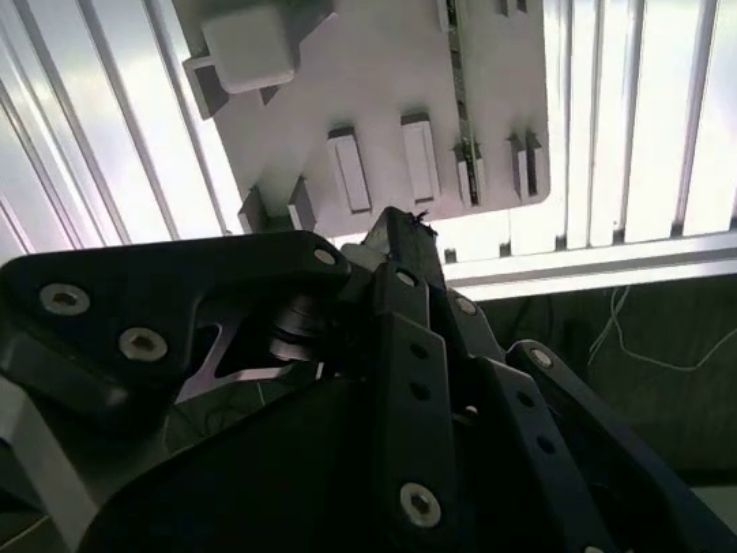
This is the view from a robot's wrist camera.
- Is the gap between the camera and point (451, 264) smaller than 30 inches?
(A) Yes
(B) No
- (A)
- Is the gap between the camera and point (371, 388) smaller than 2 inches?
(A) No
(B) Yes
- (A)
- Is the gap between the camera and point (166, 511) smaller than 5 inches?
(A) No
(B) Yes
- (B)
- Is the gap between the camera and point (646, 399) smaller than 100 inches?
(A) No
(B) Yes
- (B)
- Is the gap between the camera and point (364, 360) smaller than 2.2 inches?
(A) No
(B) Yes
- (A)
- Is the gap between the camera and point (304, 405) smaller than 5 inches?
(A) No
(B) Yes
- (B)
